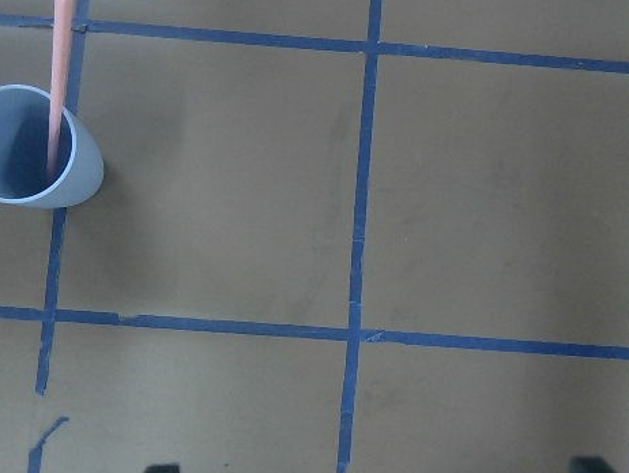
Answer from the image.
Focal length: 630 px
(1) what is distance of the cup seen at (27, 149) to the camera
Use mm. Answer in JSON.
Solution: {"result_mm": 493}
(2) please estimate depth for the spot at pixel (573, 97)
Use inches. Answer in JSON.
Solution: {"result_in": 20.7}
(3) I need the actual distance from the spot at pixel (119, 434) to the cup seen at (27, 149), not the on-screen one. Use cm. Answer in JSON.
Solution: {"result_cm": 23.5}
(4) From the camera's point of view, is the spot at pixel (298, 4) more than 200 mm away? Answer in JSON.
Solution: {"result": true}
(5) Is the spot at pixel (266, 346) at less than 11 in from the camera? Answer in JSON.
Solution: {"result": false}
